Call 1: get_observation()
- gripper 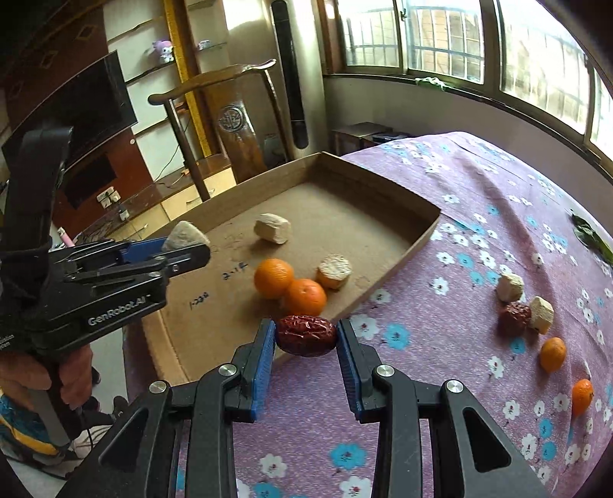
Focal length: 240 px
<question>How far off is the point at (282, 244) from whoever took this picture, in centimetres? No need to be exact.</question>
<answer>The depth of the point at (282, 244) is 25cm.</answer>
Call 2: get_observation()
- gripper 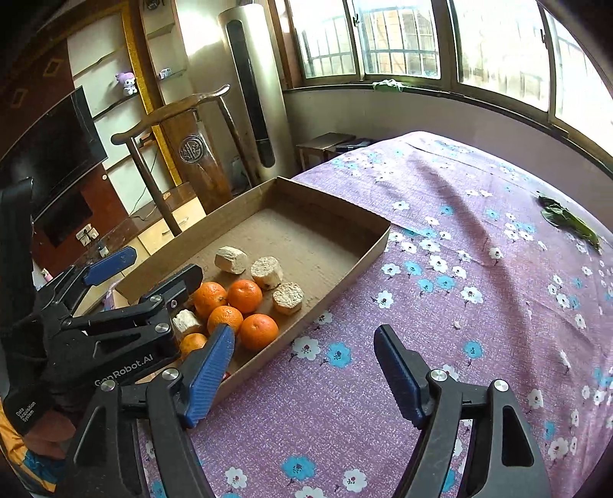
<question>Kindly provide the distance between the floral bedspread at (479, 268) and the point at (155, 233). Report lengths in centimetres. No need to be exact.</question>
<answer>Straight-line distance, the floral bedspread at (479, 268) to the point at (155, 233): 177cm.</answer>
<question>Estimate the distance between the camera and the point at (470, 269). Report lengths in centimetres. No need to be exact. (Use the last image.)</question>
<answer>The photo places the point at (470, 269) at a depth of 22cm.</answer>
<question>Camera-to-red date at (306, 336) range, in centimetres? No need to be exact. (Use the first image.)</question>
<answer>In camera coordinates, the red date at (306, 336) has a depth of 11cm.</answer>
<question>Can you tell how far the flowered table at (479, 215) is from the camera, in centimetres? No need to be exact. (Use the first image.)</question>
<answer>In camera coordinates, the flowered table at (479, 215) has a depth of 26cm.</answer>
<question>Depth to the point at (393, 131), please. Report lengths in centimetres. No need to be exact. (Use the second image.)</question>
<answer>The point at (393, 131) lies at roughly 122cm from the camera.</answer>
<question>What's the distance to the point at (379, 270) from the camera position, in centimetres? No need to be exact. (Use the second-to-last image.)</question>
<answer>The photo places the point at (379, 270) at a depth of 22cm.</answer>
